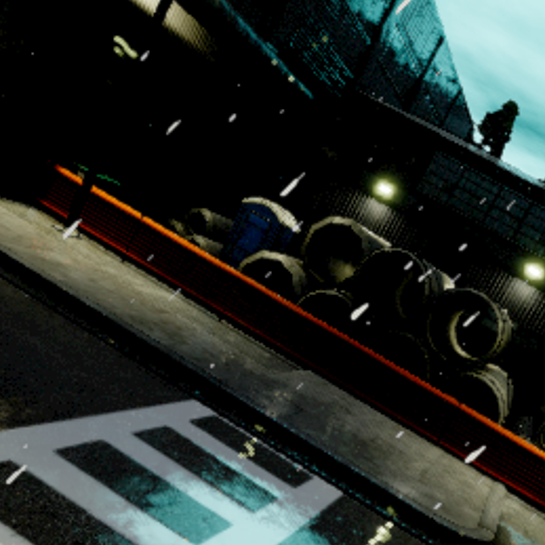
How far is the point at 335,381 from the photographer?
51.2ft

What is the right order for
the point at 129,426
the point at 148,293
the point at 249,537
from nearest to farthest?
the point at 249,537 → the point at 129,426 → the point at 148,293

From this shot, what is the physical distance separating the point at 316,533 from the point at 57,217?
42.7 ft

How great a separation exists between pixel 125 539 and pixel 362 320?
11820mm

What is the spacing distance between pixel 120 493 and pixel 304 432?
440 centimetres

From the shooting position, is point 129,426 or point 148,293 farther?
point 148,293

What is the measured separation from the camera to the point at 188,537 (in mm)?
6748

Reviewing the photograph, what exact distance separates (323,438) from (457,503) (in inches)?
106

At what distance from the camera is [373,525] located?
9.17 m

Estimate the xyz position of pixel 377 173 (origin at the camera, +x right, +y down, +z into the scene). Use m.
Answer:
(3.89, -3.33, 25.00)

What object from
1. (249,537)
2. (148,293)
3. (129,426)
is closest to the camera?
(249,537)

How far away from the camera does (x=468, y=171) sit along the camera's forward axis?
2389 centimetres

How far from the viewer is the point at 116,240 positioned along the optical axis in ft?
59.8

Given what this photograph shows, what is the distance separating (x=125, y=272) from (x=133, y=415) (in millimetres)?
8266

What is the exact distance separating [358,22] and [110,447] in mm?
26178

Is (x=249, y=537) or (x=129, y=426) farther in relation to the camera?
(x=129, y=426)

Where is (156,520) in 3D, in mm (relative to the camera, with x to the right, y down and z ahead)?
(-1177, 2561, 6821)

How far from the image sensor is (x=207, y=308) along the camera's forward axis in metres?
17.1

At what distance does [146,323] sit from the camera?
13.0 meters

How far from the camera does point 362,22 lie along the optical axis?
31156 millimetres

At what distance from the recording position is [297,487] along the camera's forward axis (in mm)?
9313

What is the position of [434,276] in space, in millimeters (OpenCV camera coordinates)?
(4299, 169, 17641)
